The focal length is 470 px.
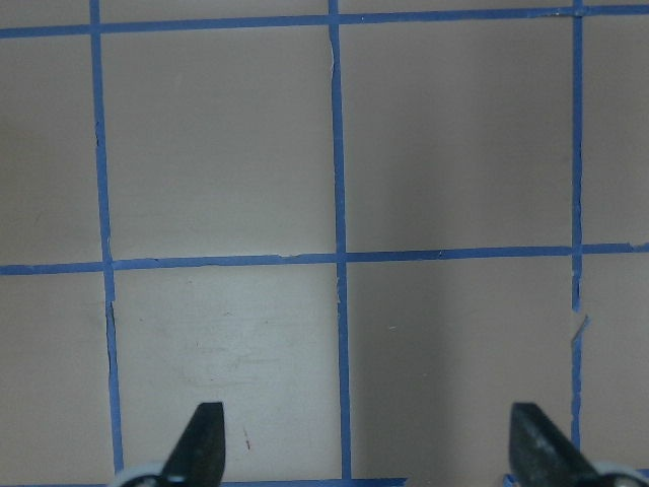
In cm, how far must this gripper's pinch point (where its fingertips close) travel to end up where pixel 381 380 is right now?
34.2

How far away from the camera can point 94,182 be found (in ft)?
1.565

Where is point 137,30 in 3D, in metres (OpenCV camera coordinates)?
(-0.189, -0.214, 0.468)

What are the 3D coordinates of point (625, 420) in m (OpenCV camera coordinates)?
(0.312, 0.184, 0.491)

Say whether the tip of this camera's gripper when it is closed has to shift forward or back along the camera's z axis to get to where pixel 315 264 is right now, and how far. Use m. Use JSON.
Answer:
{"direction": "forward", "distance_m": 0.322}

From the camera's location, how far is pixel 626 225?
1.568 ft

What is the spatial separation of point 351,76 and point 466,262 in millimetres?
221

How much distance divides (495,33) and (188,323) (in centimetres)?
42.6

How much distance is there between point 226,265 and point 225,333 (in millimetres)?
71

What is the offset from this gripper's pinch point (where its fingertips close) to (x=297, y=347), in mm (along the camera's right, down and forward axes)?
(-43, 48, 327)

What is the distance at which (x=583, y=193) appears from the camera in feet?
1.562

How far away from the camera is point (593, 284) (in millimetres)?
482

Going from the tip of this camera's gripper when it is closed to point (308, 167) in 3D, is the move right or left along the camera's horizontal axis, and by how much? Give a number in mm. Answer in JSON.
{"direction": "left", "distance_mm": 31}

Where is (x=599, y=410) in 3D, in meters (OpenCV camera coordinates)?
(0.285, 0.172, 0.490)

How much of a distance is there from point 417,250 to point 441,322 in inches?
3.10

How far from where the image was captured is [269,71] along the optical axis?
1.542 ft

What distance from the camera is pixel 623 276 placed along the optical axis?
481 millimetres

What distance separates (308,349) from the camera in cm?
48.7

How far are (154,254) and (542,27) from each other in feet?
1.478

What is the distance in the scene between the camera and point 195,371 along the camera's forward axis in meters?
0.489

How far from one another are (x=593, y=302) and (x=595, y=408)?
111 millimetres

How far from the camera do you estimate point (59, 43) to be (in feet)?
1.536
